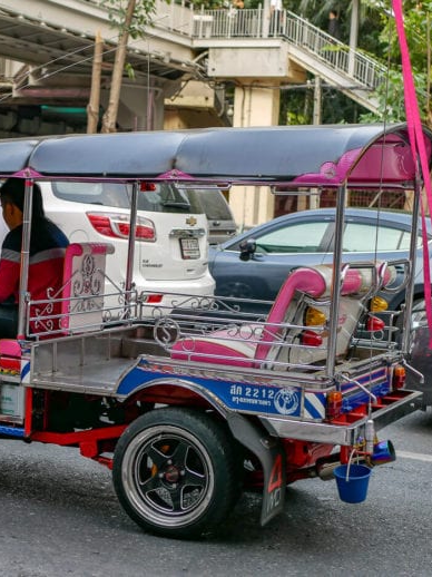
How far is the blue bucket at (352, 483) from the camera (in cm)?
521.5
